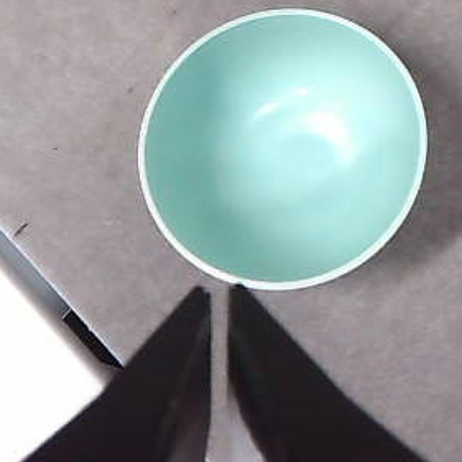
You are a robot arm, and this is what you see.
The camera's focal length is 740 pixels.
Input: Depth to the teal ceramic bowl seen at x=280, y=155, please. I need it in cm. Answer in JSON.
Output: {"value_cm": 35.6}
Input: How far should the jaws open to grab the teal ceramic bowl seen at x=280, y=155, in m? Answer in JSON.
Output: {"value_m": 0.117}
